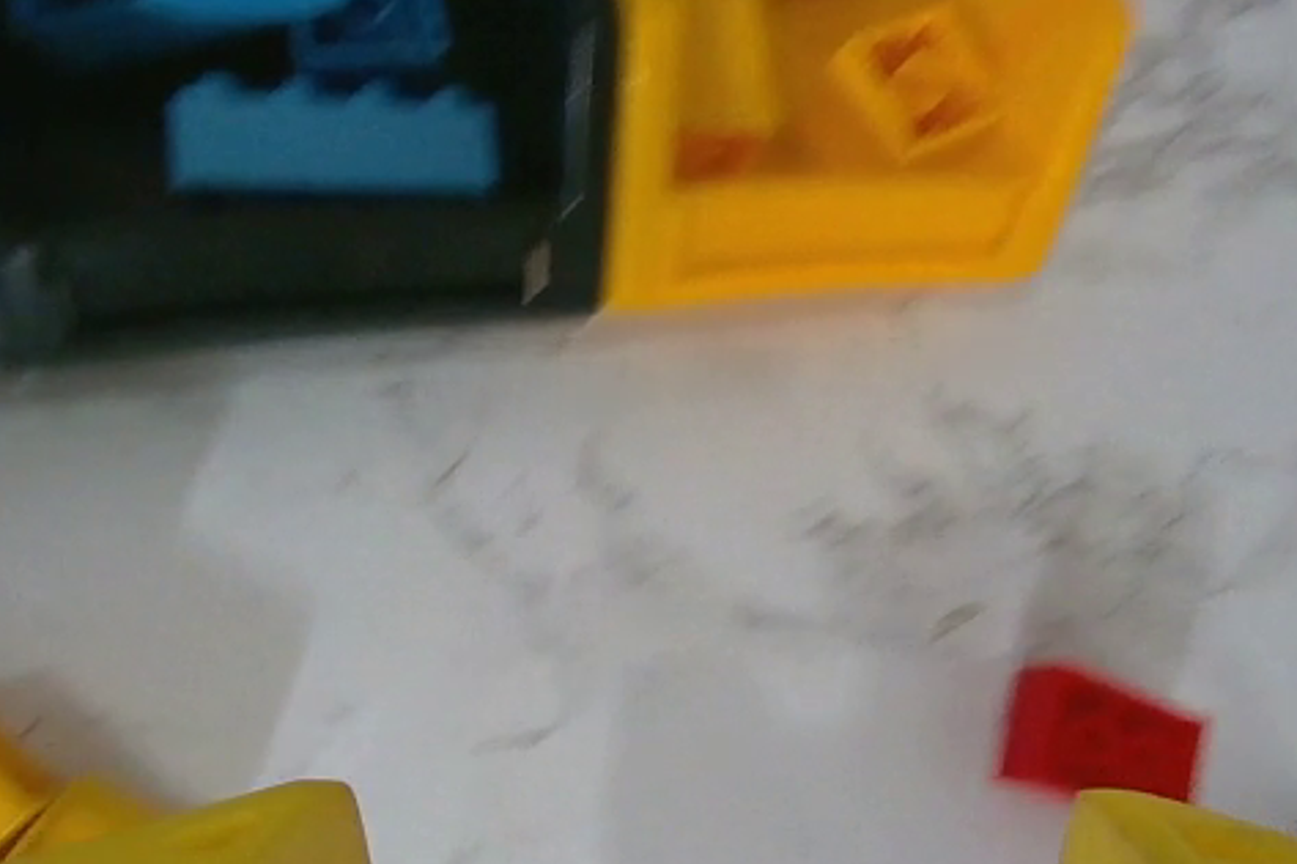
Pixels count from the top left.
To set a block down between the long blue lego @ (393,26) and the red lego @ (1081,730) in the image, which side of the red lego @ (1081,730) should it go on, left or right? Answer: left
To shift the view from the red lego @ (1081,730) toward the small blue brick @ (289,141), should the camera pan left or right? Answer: left
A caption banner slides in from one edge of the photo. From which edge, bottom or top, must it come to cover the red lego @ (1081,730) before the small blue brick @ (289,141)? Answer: bottom
